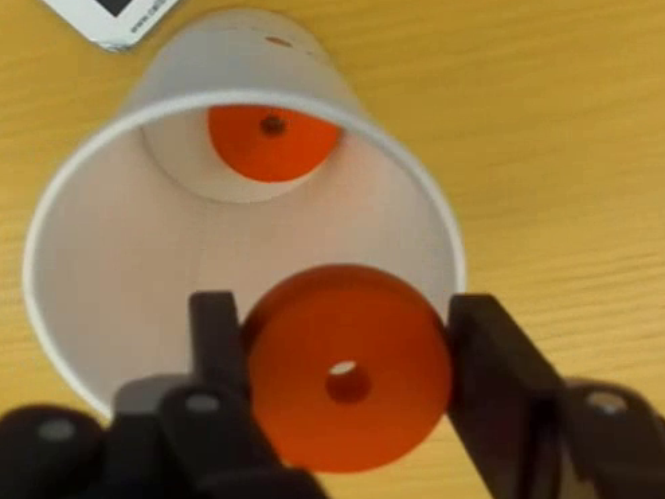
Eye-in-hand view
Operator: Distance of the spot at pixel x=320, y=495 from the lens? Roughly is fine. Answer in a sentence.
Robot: Its depth is about 0.10m.
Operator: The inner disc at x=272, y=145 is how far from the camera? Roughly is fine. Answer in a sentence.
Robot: It's 0.29m away.
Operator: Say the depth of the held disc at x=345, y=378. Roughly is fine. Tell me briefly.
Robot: Roughly 0.17m from the viewpoint.
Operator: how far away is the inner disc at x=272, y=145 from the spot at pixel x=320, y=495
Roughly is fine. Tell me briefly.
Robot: Roughly 0.19m.
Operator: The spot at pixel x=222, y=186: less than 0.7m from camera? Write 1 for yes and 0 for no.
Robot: 1
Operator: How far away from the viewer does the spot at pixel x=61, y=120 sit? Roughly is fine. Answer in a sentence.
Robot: It's roughly 0.29m from the lens.
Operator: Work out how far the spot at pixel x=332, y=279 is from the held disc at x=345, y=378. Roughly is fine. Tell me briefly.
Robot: Around 0.02m.
